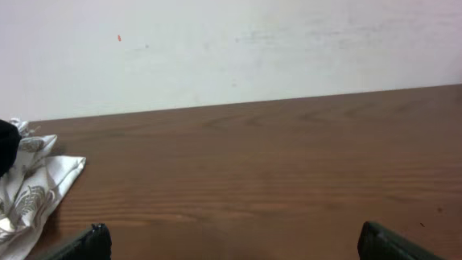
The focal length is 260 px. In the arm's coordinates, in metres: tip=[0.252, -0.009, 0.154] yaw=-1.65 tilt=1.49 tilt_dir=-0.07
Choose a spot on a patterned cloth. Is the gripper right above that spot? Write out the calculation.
Patterned cloth: at (12, 209)
Spot straight below the gripper: below the image
Gap right in the image: about -0.278 m
Gap up in the image: about 0.165 m
Image right, in the arm's axes = (cos(yaw), sin(yaw)) = (cos(-1.65), sin(-1.65)) = (-0.079, -0.997)
Image up, in the arm's axes = (-sin(yaw), cos(yaw)) = (0.997, -0.079)
Move = gap right * image right + gap up * image up = -0.278 * (-0.079, -0.997) + 0.165 * (0.997, -0.079) = (0.186, 0.264) m
Target = tip + move = (0.252, -0.009) + (0.186, 0.264) = (0.438, 0.255) m
Distance to move = sqrt(0.186^2 + 0.264^2) = 0.323 m
Lined up (within 0.02 m)? 0.323 >= 0.02, so no
